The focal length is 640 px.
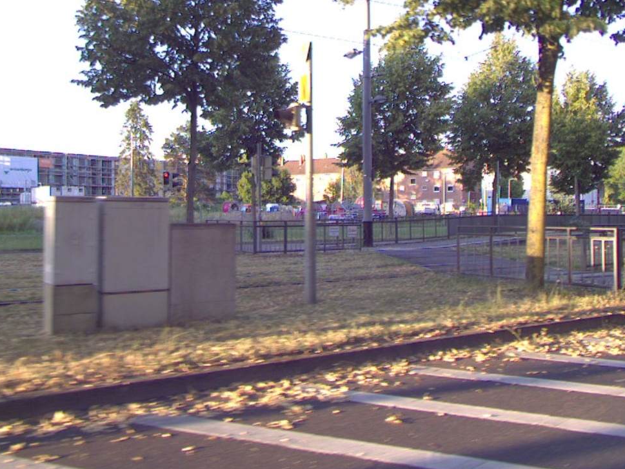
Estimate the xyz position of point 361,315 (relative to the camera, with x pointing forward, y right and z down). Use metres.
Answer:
(6.93, 0.50, 0.82)

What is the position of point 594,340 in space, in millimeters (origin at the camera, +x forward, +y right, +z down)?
(7071, 2852, 1033)

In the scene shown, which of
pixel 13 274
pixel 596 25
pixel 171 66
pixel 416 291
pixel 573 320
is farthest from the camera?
pixel 171 66

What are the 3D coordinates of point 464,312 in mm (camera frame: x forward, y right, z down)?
(7506, 1672, 832)

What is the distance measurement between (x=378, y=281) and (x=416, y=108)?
28.8 meters

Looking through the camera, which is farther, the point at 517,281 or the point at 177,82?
the point at 177,82

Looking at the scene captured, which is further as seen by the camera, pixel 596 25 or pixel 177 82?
pixel 177 82

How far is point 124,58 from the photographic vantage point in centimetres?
1701

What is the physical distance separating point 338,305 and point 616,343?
2.98m

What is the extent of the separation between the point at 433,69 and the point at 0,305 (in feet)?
109

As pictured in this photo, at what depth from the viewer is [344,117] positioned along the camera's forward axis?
40.0 metres

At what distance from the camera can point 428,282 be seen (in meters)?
10.7

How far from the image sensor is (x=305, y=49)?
8.86 m

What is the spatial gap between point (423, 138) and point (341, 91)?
5.52 m

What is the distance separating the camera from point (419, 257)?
51.3ft

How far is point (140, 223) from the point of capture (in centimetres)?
665

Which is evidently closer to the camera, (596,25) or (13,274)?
(596,25)

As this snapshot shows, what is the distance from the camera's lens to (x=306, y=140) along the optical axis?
8.91 m

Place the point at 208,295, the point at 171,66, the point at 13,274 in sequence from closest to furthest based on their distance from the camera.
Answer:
the point at 208,295 → the point at 13,274 → the point at 171,66

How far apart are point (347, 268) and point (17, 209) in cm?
3172

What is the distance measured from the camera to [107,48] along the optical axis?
15965 mm

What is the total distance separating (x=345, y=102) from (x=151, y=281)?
34.8m

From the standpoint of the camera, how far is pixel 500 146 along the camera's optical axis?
45.1 m
